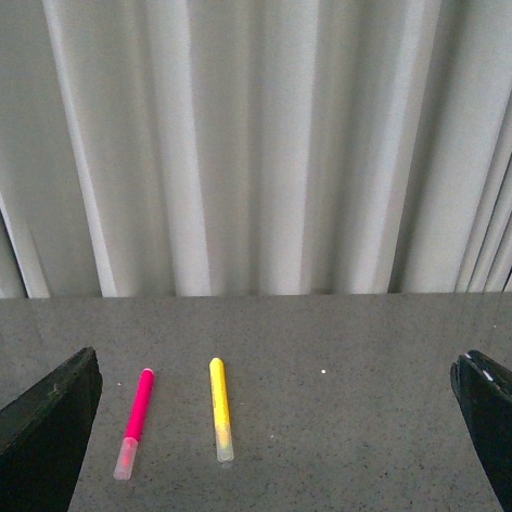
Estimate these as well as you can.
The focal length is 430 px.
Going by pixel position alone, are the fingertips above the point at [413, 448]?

yes

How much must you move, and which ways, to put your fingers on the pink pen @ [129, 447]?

0.110 m to the left / 0.288 m down / 0.193 m forward

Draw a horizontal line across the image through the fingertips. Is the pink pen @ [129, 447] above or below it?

below

